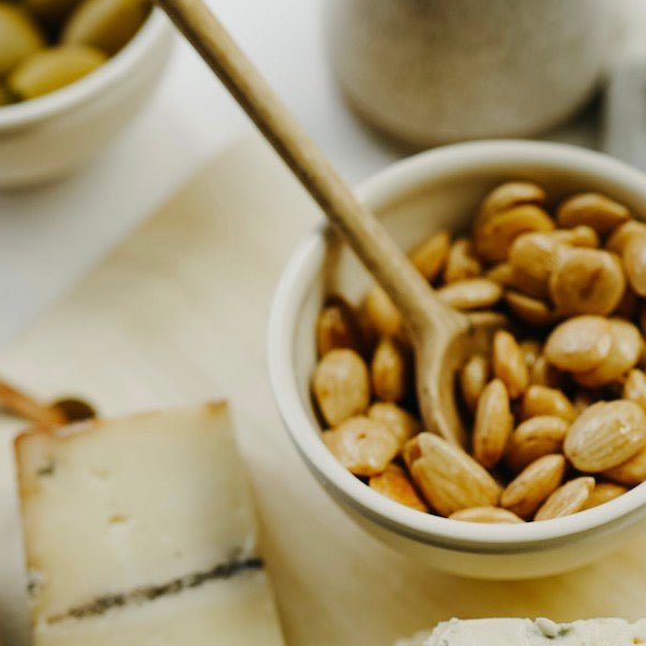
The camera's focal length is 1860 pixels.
the surface at (137, 438) distance to camera - 489 mm
sensor-to-white ceramic bowl located at (451, 207) distance - 489 mm
estimated 3D distance, the ceramic bowl of almond located at (539, 383) to the wooden spoon located at (281, 129) - 89 mm
estimated depth of the ceramic bowl of almond located at (539, 383) - 462 mm
camera depth of the wooden spoon - 449 mm
the sliced aged cheese located at (154, 637) depth - 468 mm
